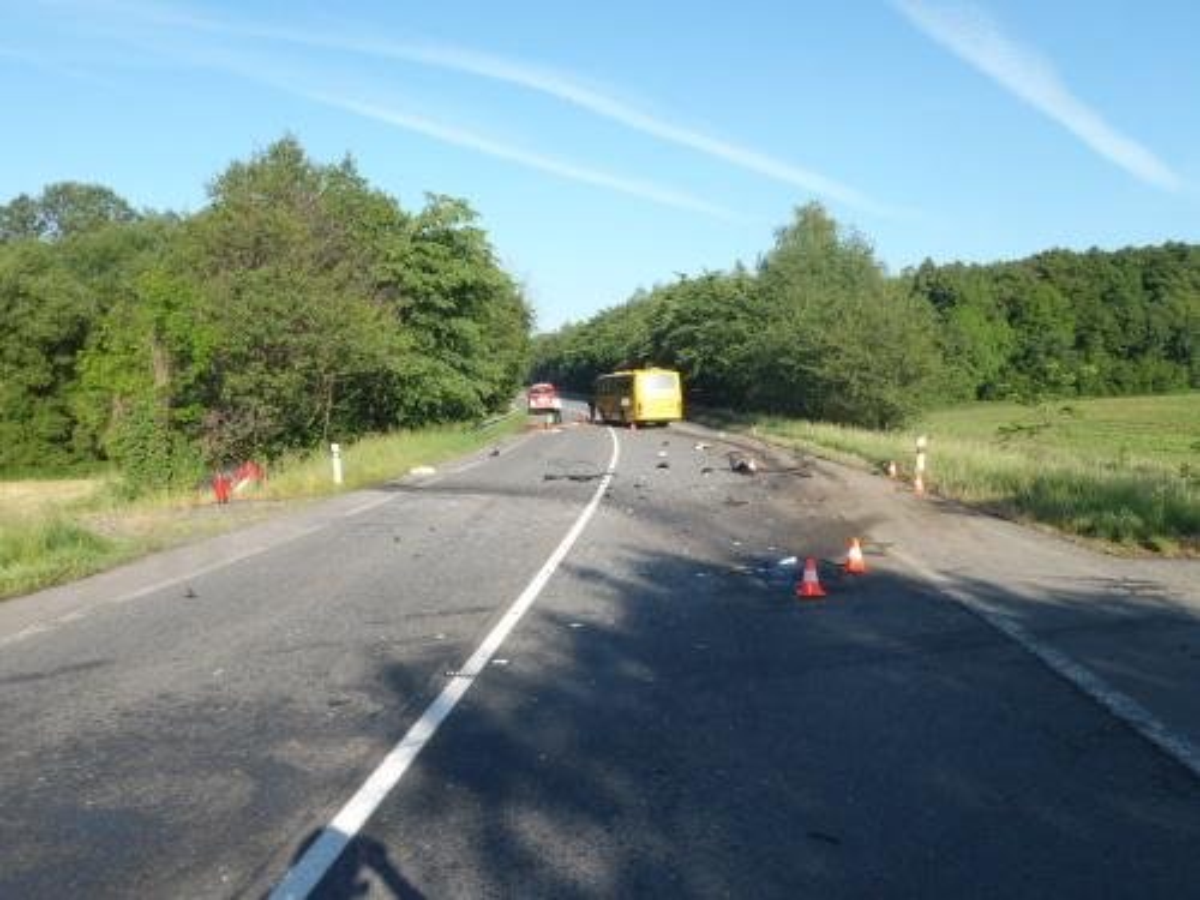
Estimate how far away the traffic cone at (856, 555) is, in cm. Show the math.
Opposite edges: (854, 537), (854, 574)
Actual span ≈ 36.6 cm
Apparent span = 574 - 537 = 37 px
Focal length ≈ 1230 px
Depth = focal length * actual span / apparent span = 1230 * 36.6 / 37 = 1216.7 cm
